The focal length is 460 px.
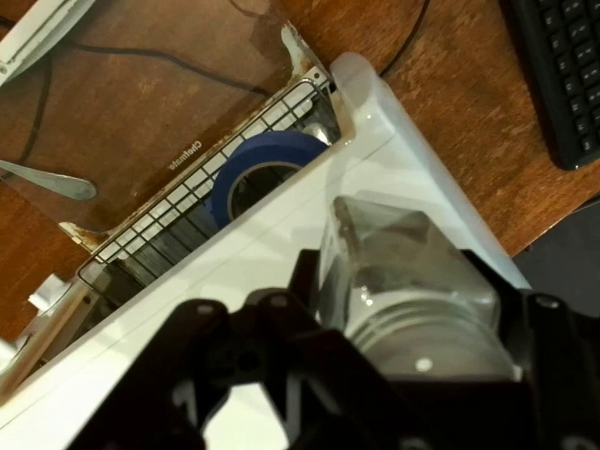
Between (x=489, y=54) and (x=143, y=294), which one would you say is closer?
(x=143, y=294)

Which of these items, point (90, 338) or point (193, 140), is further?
point (193, 140)

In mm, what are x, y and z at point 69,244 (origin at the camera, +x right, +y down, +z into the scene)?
(-235, 20, 467)

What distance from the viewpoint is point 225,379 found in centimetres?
11.6

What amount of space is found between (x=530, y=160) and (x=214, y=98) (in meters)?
0.303

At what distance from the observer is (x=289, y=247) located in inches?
9.51

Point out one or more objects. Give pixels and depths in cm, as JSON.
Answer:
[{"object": "shaker", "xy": [407, 269], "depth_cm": 13.9}]

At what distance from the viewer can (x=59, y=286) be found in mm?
417

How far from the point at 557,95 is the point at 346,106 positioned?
255 millimetres

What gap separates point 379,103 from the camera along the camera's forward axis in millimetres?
216

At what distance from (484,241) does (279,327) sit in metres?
0.185

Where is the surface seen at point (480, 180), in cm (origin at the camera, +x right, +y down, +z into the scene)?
(17.6, -4.3, 44.8)

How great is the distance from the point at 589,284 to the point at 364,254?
5.028ft

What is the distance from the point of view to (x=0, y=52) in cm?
34.8

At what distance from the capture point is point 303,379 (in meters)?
0.095

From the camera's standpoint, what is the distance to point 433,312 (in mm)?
124

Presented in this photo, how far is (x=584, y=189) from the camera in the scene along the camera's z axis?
45.5cm

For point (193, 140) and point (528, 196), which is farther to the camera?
point (528, 196)
